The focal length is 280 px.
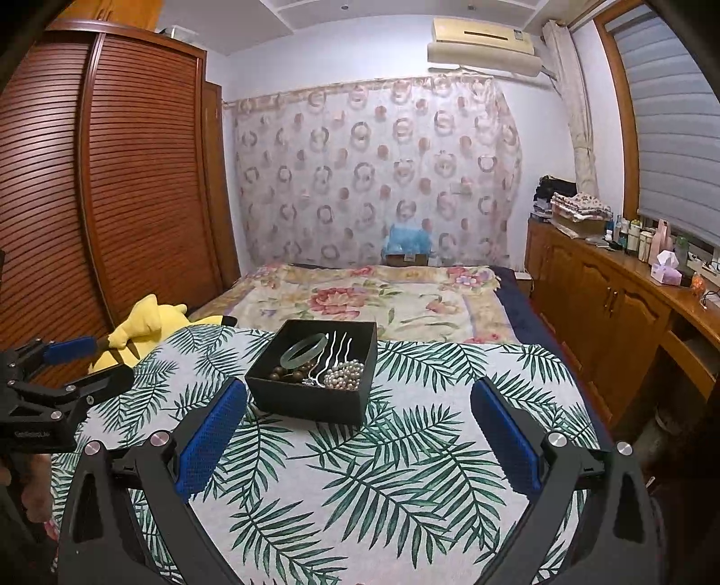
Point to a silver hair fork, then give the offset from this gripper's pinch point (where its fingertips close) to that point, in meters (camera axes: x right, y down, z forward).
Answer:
(330, 351), offset (-0.038, 0.026, 0.229)

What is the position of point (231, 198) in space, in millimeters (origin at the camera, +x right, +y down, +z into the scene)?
(-1143, -942, 2176)

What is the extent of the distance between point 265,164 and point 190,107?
1.08 metres

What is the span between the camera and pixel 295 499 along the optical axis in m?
0.20

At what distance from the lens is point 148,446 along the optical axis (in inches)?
2.19

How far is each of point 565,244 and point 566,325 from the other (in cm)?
49.3

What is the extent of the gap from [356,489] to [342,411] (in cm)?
8.4

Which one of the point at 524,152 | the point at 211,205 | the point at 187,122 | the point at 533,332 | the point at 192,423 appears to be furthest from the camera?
the point at 524,152

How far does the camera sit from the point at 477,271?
1.39m

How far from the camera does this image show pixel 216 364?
1.263ft

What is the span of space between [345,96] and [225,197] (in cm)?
132.2

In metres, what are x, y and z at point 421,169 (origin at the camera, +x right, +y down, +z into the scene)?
(0.467, -1.001, 1.870)

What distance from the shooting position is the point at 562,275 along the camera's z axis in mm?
1384

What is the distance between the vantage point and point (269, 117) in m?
1.82

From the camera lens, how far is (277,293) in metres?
1.34

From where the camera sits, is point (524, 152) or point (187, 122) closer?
point (187, 122)

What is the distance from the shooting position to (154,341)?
2.094 feet

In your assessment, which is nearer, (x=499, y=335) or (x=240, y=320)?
(x=499, y=335)

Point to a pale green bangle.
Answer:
(304,350)
